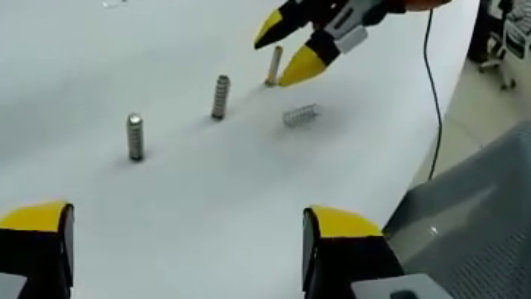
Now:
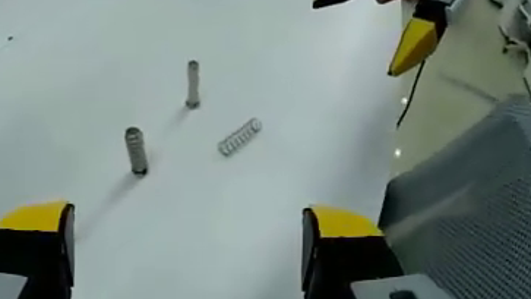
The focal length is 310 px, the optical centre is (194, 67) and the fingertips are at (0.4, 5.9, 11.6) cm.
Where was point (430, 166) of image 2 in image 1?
[445, 176]
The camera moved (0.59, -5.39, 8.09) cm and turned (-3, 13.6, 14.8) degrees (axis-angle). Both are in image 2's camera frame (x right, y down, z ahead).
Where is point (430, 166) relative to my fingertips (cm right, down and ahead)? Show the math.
Same point in image 1: (445, 176)
Lens distortion: too large to triangulate
Estimated depth ≈ 21.6 cm
Right of the camera ≈ 22.0 cm
Down from the camera ≈ 9.2 cm
From the fingertips = (right, down, depth) − fingertips = (22.0, 9.2, 21.6) − (0.4, 5.9, 11.6) = (21.6, 3.3, 10.0) cm
Is that point where the fingertips would close? no
